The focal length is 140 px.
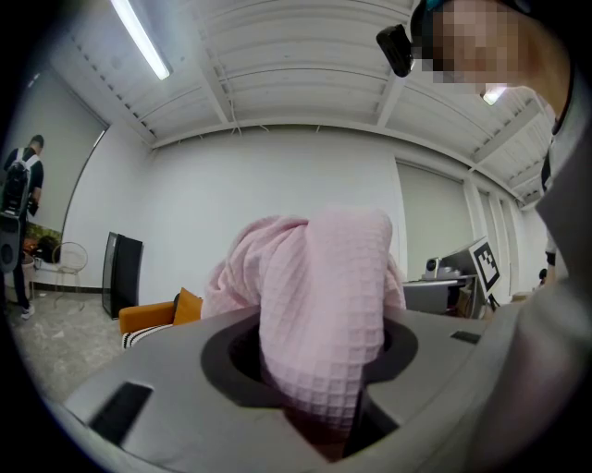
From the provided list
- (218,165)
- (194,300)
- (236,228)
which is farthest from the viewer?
(218,165)

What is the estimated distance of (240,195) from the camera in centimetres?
141.5

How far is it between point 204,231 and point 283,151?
129.1 cm

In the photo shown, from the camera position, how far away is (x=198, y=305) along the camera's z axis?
2.966 ft

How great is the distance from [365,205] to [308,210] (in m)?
0.568

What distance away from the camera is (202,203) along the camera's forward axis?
1.424m

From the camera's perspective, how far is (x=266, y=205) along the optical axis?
4.454 feet

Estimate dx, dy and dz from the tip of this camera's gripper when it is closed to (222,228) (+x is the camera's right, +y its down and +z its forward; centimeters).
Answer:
(-82.6, -10.4, 121.6)

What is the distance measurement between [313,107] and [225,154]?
129.5 centimetres

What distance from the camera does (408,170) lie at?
1575 millimetres

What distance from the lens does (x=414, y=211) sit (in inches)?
56.52

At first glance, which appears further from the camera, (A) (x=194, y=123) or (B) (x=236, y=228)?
(A) (x=194, y=123)

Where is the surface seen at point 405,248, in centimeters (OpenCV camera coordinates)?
(98.5, 13.9, 114.5)

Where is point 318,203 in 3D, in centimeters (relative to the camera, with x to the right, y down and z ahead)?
(16.3, -28.9, 132.6)

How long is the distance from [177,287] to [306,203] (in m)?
1.679

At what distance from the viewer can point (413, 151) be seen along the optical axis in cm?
144.9

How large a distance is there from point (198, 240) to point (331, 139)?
1956mm

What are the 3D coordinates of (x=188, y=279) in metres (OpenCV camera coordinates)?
(-1.192, 0.485, 1.189)

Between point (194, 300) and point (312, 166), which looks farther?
point (312, 166)

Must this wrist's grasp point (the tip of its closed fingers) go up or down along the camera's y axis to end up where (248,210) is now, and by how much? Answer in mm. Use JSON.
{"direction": "up", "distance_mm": 293}

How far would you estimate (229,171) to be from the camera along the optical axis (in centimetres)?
151.3

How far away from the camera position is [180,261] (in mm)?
1239

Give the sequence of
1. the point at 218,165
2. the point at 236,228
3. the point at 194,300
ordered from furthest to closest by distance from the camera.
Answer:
the point at 218,165 → the point at 236,228 → the point at 194,300

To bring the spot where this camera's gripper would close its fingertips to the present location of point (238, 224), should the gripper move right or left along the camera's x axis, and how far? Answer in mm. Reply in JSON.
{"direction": "left", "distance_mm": 647}

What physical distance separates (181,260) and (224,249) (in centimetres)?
57.5

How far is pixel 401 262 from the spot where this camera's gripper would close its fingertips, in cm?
137.0
